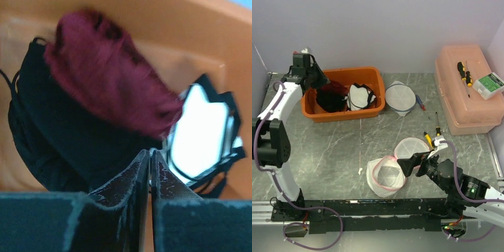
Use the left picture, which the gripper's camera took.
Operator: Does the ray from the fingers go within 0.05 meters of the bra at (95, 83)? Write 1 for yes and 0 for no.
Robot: 0
